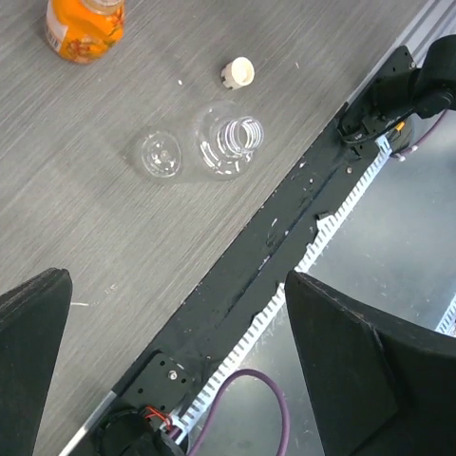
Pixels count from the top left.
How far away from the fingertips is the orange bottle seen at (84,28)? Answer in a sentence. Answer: I'd put it at 10.7 inches.
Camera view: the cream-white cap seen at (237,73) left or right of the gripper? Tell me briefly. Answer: right
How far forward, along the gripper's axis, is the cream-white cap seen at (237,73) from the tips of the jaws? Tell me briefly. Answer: Approx. 13.7 inches.
